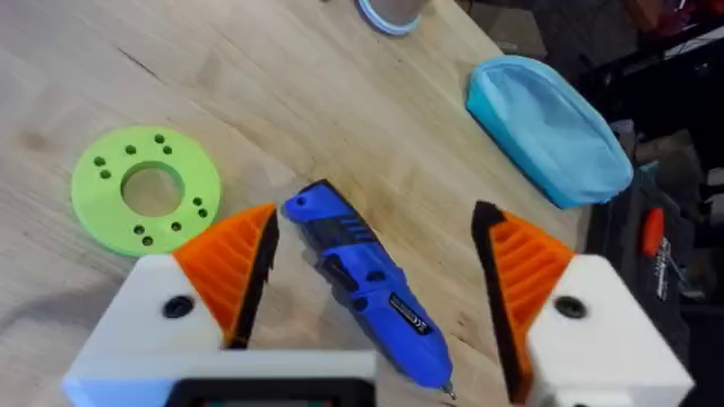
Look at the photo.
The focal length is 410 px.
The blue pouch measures 0.100 m across.
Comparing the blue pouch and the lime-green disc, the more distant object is the blue pouch.
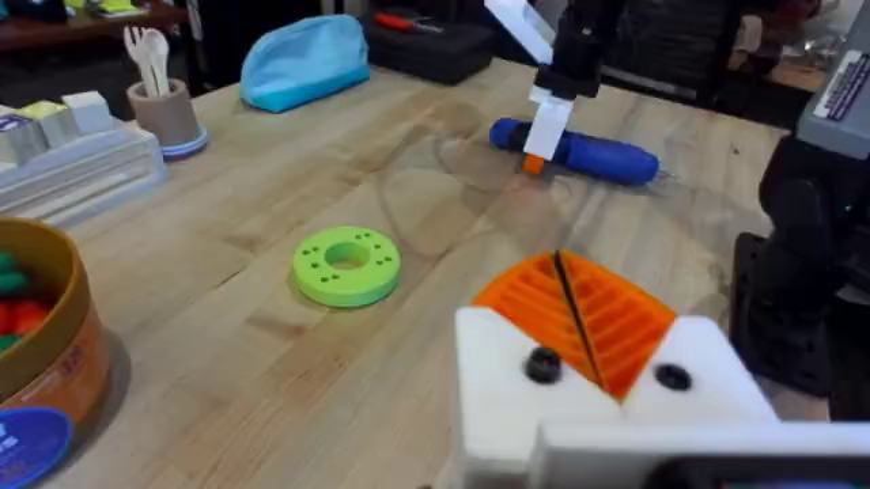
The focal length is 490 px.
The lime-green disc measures 0.085 m across.
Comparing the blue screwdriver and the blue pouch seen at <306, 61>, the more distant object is the blue pouch.
